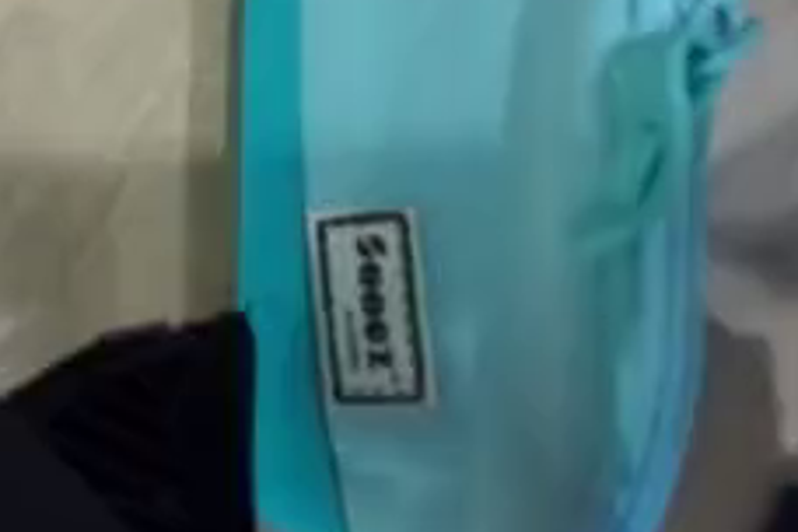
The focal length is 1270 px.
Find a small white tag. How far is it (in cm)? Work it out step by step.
Pixel: (379, 369)
Opposite edges: (361, 210), (380, 405)
Apparent size = √((380 − 361)² + (405 − 210)²) = 196 px
Actual size ≈ 3.4 cm
Distance from the camera = focal length × actual size / apparent size = 1270 × 3.4 / 196 = 22.0 cm
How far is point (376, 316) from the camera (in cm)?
21.7
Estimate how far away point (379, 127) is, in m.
0.210
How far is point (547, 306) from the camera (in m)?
0.185
